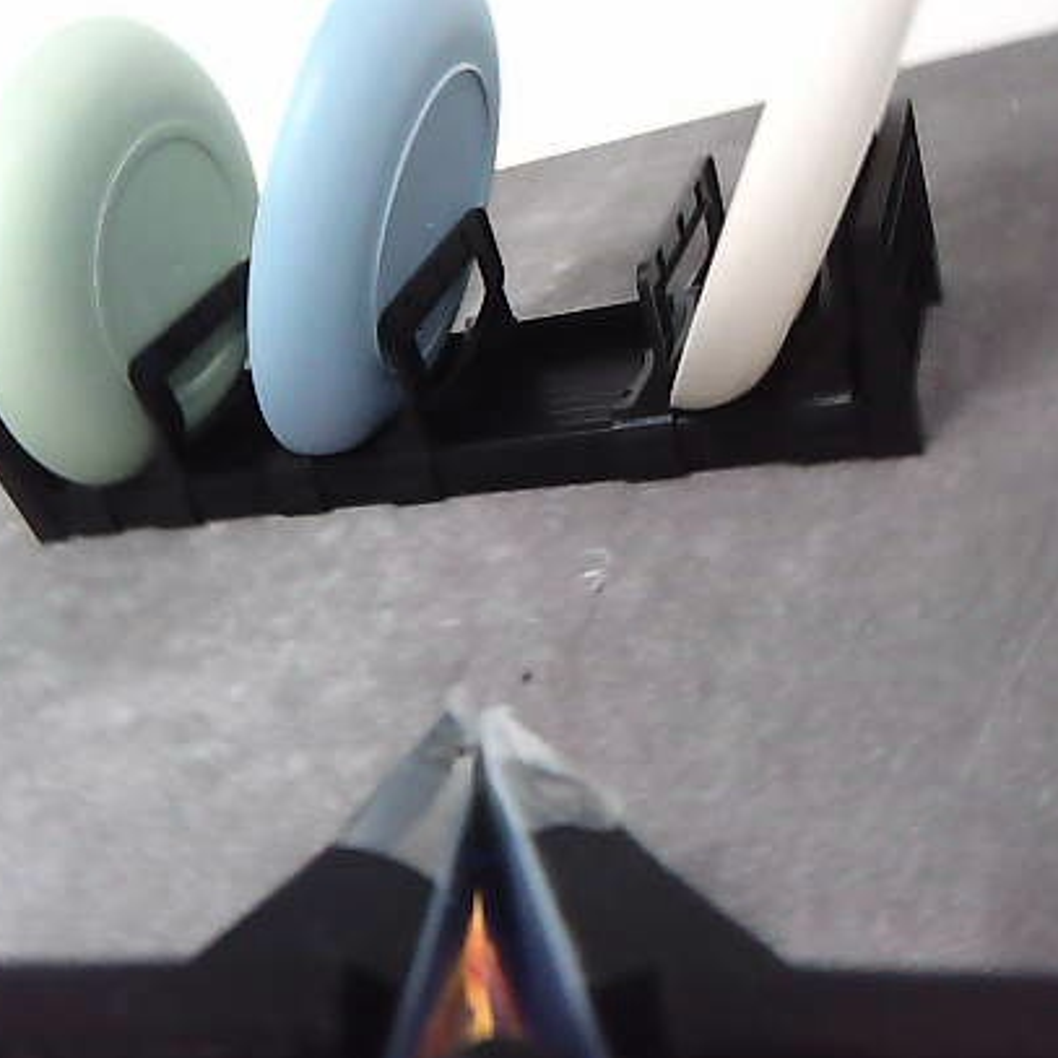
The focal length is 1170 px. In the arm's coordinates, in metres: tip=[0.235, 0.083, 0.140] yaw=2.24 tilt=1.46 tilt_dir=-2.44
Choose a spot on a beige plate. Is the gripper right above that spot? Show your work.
Beige plate: at (812, 175)
Spot straight below the gripper: below the image
Offset right in the image ≈ 0.090 m
Offset up in the image ≈ 0.211 m
Image right, in the arm's axes = (cos(yaw), sin(yaw)) = (cos(2.24), sin(2.24)) = (-0.620, 0.784)
Image up, in the arm's axes = (-sin(yaw), cos(yaw)) = (-0.784, -0.620)
Move = offset right × image right + offset up × image up = 0.090 × (-0.620, 0.784) + 0.211 × (-0.784, -0.620) = (-0.221, -0.060) m
Target = tip + move = (0.235, 0.083) + (-0.221, -0.060) = (0.014, 0.023) m
Length of the move = √((-0.221)² + (-0.060)²) = 0.229 m
Lined up (within 0.02 m)? 0.229 ≥ 0.02, so no
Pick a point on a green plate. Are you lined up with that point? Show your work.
Green plate: at (97, 253)
Spot straight below the gripper: below the image
Offset right in the image ≈ -0.149 m
Offset up in the image ≈ 0.334 m
Image right, in the arm's axes = (cos(yaw), sin(yaw)) = (cos(2.24), sin(2.24)) = (-0.620, 0.784)
Image up, in the arm's axes = (-sin(yaw), cos(yaw)) = (-0.784, -0.620)
Move = offset right × image right + offset up × image up = -0.149 × (-0.620, 0.784) + 0.334 × (-0.784, -0.620) = (-0.169, -0.324) m
Target = tip + move = (0.235, 0.083) + (-0.169, -0.324) = (0.066, -0.241) m
Length of the move = √((-0.169)² + (-0.324)²) = 0.365 m
Lined up (within 0.02 m)? 0.365 ≥ 0.02, so no
